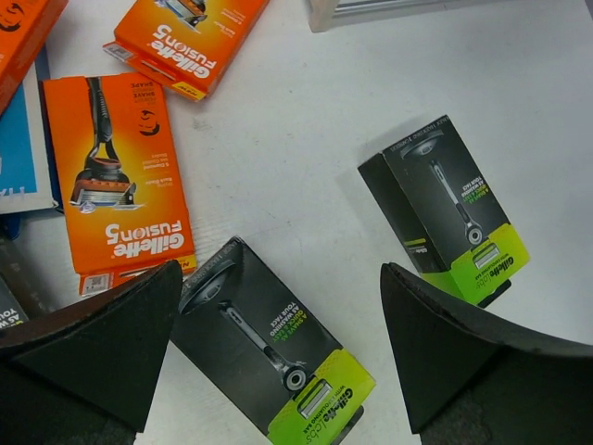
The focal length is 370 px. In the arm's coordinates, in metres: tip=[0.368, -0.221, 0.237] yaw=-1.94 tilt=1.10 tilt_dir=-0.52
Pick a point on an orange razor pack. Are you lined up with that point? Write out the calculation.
Orange razor pack: at (28, 20)
Where the gripper would land if lowered straight down: (237, 283)
Offset right in the picture ≈ -0.177 m
Offset up in the picture ≈ 0.204 m
Picture right, in the arm's axes = (cos(yaw), sin(yaw)) = (cos(-1.94), sin(-1.94)) = (-0.361, -0.933)
Picture up, in the arm's axes = (-sin(yaw), cos(yaw)) = (0.933, -0.361)
Move = offset right × picture right + offset up × picture up = -0.177 × (-0.361, -0.933) + 0.204 × (0.933, -0.361) = (0.254, 0.091) m
Goal = tip + move = (0.368, -0.221) + (0.254, 0.091) = (0.622, -0.130) m
Length of the move = √(0.254² + 0.091²) = 0.270 m
Lined up (within 0.02 m)? 0.270 ≥ 0.02, so no
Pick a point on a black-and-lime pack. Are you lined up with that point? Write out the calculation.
Black-and-lime pack: at (429, 187)
Where the gripper would land if lowered straight down: (237, 283)
Offset right in the picture ≈ 0.187 m
Offset up in the picture ≈ 0.098 m
Picture right, in the arm's axes = (cos(yaw), sin(yaw)) = (cos(-1.94), sin(-1.94)) = (-0.361, -0.933)
Picture up, in the arm's axes = (-sin(yaw), cos(yaw)) = (0.933, -0.361)
Move = offset right × picture right + offset up × picture up = 0.187 × (-0.361, -0.933) + 0.098 × (0.933, -0.361) = (0.024, -0.210) m
Goal = tip + move = (0.368, -0.221) + (0.024, -0.210) = (0.392, -0.431) m
Length of the move = √(0.024² + (-0.210)²) = 0.211 m
Lined up (within 0.02 m)? 0.211 ≥ 0.02, so no
